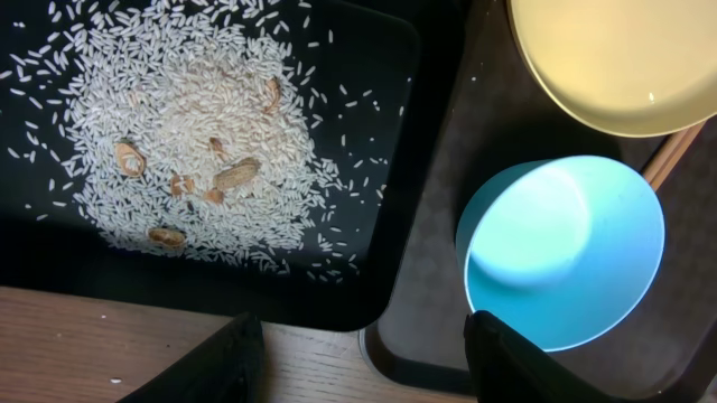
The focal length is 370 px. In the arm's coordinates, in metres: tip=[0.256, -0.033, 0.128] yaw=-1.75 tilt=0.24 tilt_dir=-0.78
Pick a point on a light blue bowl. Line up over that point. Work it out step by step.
Light blue bowl: pixel (561, 234)
Spot straight below the gripper: (329, 200)
Gap right in the image ≈ 0.158 m
Gap up in the image ≈ -0.026 m
Image right, in the arm's axes = (cos(yaw), sin(yaw)) = (cos(-1.75), sin(-1.75)) = (-0.178, -0.984)
Image up, in the arm's axes = (-sin(yaw), cos(yaw)) = (0.984, -0.178)
Move = gap right * image right + gap up * image up = 0.158 * (-0.178, -0.984) + (-0.026) * (0.984, -0.178) = (-0.054, -0.151) m
New position = tip + move = (0.256, -0.033) + (-0.054, -0.151) = (0.202, -0.184) m
Distance to move = sqrt((-0.054)^2 + (-0.151)^2) = 0.160 m
Lined up already (within 0.02 m)? 0.160 >= 0.02, so no
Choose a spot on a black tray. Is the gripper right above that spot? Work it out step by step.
Black tray: pixel (399, 35)
Spot straight below the gripper: (329, 200)
Gap right in the image ≈ 0.040 m
Gap up in the image ≈ 0.096 m
Image right, in the arm's axes = (cos(yaw), sin(yaw)) = (cos(-1.75), sin(-1.75)) = (-0.178, -0.984)
Image up, in the arm's axes = (-sin(yaw), cos(yaw)) = (0.984, -0.178)
Move = gap right * image right + gap up * image up = 0.040 * (-0.178, -0.984) + 0.096 * (0.984, -0.178) = (0.087, -0.056) m
New position = tip + move = (0.256, -0.033) + (0.087, -0.056) = (0.343, -0.089) m
Distance to move = sqrt(0.087^2 + (-0.056)^2) = 0.103 m
Lined up (within 0.02 m)? 0.103 >= 0.02, so no
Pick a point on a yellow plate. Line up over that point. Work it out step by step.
Yellow plate: pixel (621, 54)
Spot straight below the gripper: (329, 200)
Gap right in the image ≈ 0.179 m
Gap up in the image ≈ 0.090 m
Image right, in the arm's axes = (cos(yaw), sin(yaw)) = (cos(-1.75), sin(-1.75)) = (-0.178, -0.984)
Image up, in the arm's axes = (-sin(yaw), cos(yaw)) = (0.984, -0.178)
Move = gap right * image right + gap up * image up = 0.179 * (-0.178, -0.984) + 0.090 * (0.984, -0.178) = (0.057, -0.192) m
New position = tip + move = (0.256, -0.033) + (0.057, -0.192) = (0.313, -0.225) m
Distance to move = sqrt(0.057^2 + (-0.192)^2) = 0.200 m
Lined up already (within 0.02 m)? 0.200 >= 0.02, so no
